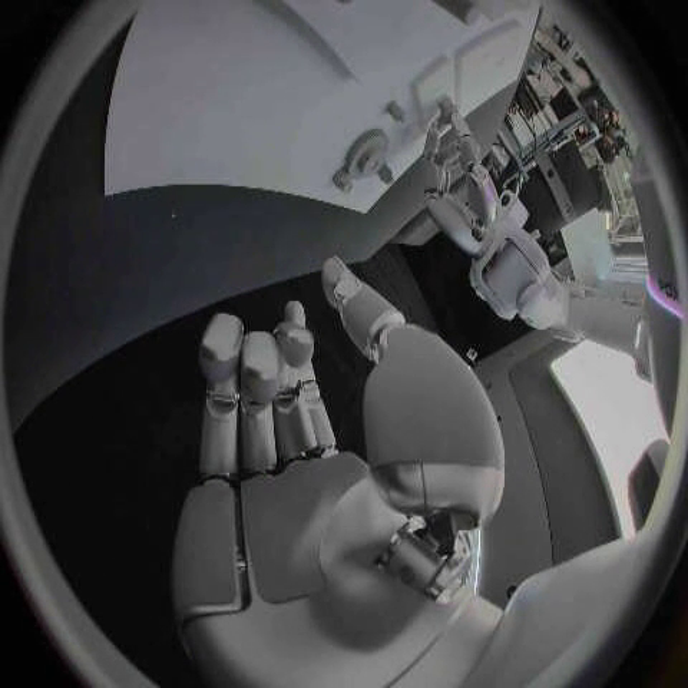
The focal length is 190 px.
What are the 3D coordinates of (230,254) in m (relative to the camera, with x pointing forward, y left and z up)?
(0.206, 0.132, 0.086)

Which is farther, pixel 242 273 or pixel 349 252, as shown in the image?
pixel 349 252

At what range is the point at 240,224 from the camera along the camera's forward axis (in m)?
0.178

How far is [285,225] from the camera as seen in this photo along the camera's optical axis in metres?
0.240

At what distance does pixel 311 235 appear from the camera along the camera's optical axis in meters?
0.316

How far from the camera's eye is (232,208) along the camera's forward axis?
0.502 ft

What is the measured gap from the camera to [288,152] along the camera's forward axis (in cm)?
13.5

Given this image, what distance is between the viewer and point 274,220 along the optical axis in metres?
0.212

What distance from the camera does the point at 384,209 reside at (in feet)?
1.385

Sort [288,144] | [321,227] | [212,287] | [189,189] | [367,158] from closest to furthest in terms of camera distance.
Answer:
[189,189] → [288,144] → [367,158] → [212,287] → [321,227]

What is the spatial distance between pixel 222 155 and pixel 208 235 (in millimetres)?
78

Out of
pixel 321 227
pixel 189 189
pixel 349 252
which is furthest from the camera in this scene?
pixel 349 252

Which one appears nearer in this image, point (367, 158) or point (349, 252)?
point (367, 158)

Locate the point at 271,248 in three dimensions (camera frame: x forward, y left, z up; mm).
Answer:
(265, 99, 112)

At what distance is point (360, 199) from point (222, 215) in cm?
23.1

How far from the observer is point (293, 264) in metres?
0.367

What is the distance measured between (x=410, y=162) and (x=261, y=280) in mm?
315

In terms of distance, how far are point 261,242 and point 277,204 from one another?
58 mm

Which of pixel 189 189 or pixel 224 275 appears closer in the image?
pixel 189 189

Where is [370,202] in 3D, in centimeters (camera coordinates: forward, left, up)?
(32.8, -6.1, 21.1)

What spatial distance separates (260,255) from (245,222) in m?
0.078

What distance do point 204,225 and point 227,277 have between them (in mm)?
104

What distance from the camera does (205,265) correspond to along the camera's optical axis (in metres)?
0.187
